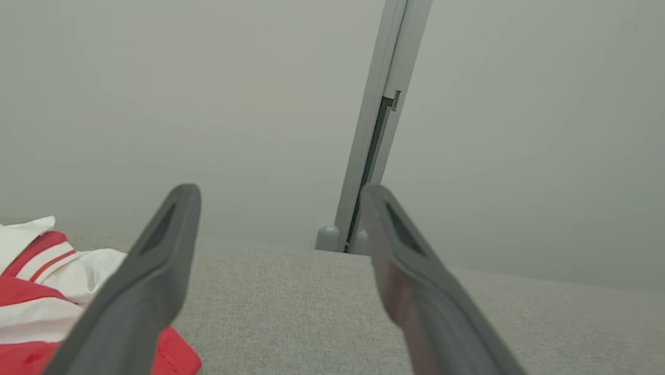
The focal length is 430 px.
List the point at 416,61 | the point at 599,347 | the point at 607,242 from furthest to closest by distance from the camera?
the point at 607,242, the point at 416,61, the point at 599,347

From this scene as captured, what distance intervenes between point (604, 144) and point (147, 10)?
2.599 ft

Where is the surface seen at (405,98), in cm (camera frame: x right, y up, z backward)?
(11.9, 14.7, -70.8)

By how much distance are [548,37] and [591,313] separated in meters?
0.434

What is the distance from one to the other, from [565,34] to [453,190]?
30.7 centimetres

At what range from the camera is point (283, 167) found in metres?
0.734

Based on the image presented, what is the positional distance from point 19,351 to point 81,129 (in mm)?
547

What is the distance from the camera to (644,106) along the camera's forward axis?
0.746 metres

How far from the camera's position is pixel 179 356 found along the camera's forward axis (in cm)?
27.6

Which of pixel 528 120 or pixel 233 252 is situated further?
pixel 528 120

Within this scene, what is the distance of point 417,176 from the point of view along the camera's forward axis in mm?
767

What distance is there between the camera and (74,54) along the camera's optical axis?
62.1 cm

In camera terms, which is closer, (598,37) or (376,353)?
(376,353)

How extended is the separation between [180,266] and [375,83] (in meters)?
0.645

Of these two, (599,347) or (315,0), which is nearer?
(599,347)

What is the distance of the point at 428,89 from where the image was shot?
0.705 metres

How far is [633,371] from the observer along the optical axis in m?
0.382

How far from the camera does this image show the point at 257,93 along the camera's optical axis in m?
0.677

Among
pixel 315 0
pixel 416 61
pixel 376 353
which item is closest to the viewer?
pixel 376 353

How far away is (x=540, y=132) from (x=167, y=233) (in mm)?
777

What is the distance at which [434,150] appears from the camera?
2.457 feet

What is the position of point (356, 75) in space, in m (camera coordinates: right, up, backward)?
(0.038, 0.180, -0.682)

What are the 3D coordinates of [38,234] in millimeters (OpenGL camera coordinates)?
(-223, -36, -302)
